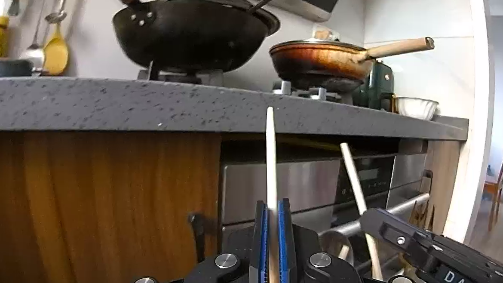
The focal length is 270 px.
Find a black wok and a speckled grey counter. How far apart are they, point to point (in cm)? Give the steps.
Black wok: pixel (193, 35), depth ≈ 42.4 cm
Speckled grey counter: pixel (102, 109), depth ≈ 18.6 cm
Difference in the image plane ≈ 16.1 cm
Depth difference = 42.4 - 18.6 = 23.8 cm
Straight-line distance = √(difference in the image plane² + depth difference²) = √(16.1² + 23.8²) = 28.7 cm
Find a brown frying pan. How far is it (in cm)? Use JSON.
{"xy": [322, 59], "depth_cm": 64.5}
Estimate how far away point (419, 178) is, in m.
0.645
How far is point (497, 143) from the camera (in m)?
2.528
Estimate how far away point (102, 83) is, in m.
0.183
